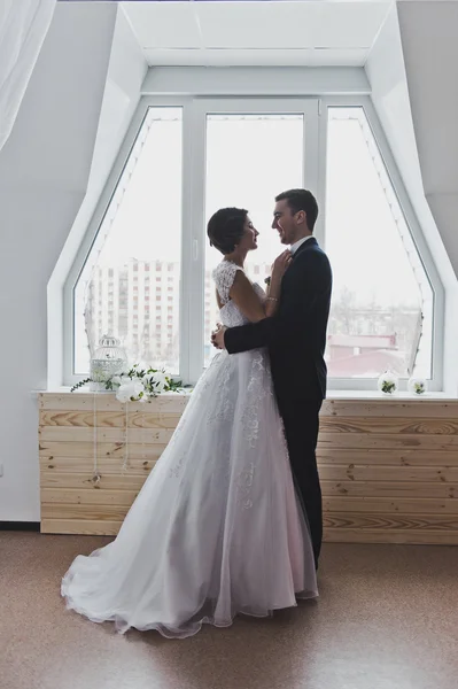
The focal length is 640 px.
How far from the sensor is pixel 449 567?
3.14 meters

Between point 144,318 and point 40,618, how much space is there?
184cm

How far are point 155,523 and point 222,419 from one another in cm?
50

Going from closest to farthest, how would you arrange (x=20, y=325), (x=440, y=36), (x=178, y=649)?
(x=178, y=649) < (x=440, y=36) < (x=20, y=325)

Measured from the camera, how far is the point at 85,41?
3.10 meters

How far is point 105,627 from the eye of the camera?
8.11 feet

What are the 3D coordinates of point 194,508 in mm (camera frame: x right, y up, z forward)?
(-137, -652, 2551)

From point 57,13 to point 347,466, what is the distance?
270cm

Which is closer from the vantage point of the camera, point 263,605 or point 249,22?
point 263,605

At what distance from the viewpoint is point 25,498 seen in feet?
11.8

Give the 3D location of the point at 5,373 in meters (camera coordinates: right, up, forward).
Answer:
(-1.25, -0.16, 3.58)

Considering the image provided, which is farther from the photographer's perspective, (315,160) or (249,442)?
(315,160)

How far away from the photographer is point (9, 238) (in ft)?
11.5

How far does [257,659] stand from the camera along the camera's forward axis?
2250 millimetres

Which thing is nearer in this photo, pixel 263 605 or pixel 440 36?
pixel 263 605

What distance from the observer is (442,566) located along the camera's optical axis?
10.3ft

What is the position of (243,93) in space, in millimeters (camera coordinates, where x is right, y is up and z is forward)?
(87, 1456, 3715)

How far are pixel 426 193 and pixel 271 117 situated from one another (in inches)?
41.2

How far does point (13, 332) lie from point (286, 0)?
221cm

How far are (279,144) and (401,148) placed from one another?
28.0 inches

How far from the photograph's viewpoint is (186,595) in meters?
2.46

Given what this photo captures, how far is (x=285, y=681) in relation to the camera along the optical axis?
212 cm

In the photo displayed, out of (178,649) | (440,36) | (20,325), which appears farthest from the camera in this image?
(20,325)
